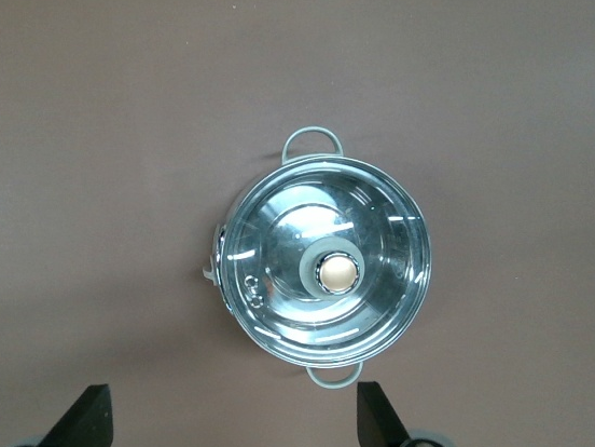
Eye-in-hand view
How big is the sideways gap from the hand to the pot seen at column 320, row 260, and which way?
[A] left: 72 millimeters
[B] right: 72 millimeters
[B] right: 72 millimeters
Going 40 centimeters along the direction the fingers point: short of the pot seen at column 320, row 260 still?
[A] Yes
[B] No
[B] No
